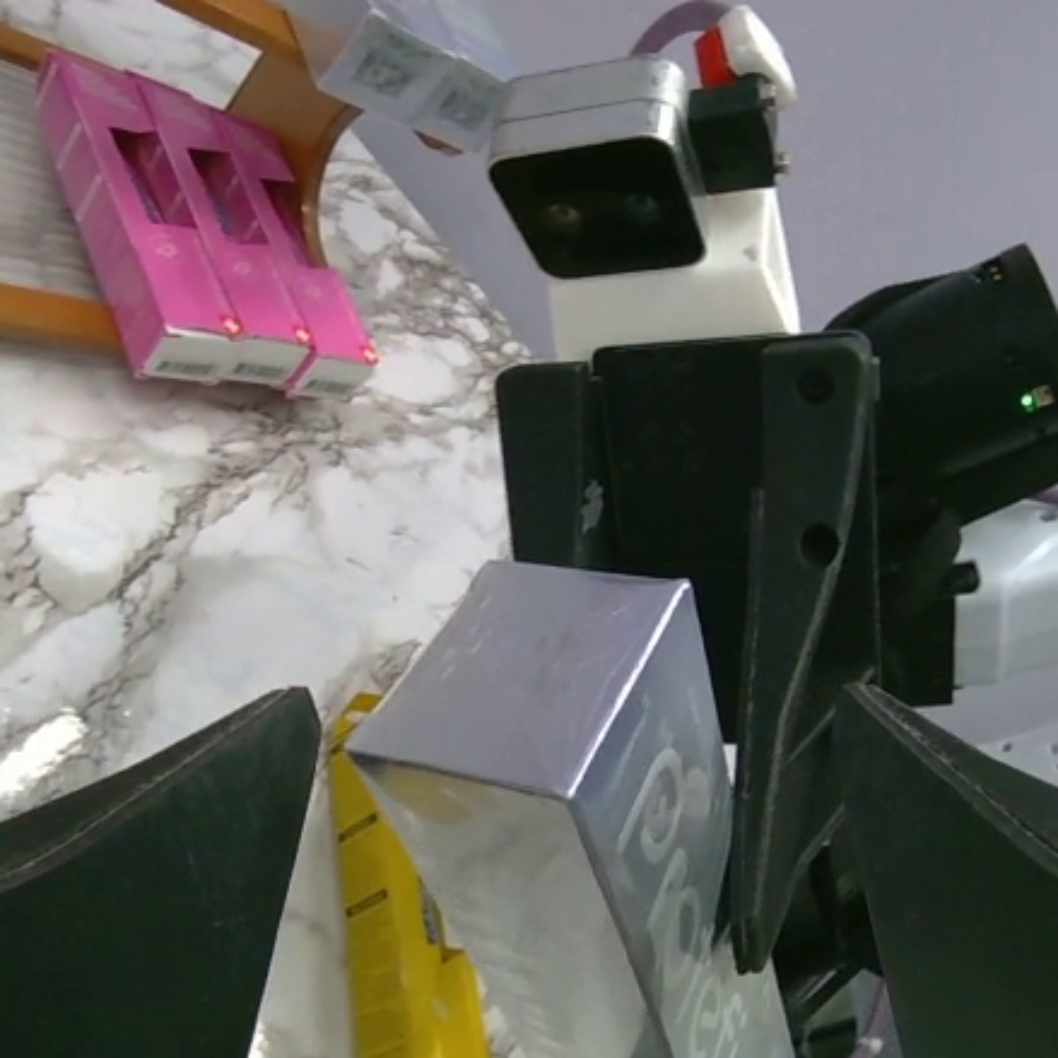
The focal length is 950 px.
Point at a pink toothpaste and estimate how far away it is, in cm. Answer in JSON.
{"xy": [174, 312], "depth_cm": 38.3}
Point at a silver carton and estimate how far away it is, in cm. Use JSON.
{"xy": [543, 757], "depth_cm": 12.1}
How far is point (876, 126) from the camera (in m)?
0.604
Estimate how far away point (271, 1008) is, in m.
0.334
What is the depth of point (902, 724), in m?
0.122
